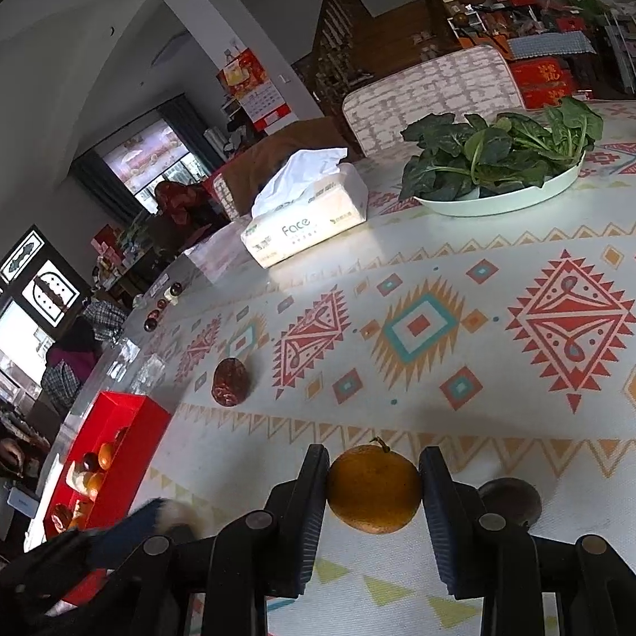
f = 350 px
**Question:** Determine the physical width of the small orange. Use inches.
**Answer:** About 1.3 inches

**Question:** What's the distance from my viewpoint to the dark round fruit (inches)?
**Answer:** About 4.0 inches

